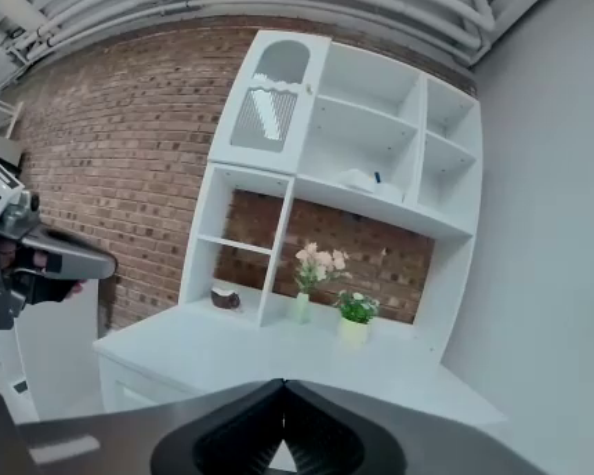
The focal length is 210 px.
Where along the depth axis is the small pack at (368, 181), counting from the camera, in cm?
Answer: I'd estimate 66.4 cm.
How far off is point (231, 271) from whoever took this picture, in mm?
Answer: Depth: 946 mm.
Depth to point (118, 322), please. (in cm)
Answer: Maybe 89.6 cm.
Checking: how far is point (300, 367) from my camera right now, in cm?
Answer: The depth is 43.2 cm.
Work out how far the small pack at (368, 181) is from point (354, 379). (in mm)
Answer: approx 581 mm
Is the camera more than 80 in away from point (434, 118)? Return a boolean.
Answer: False
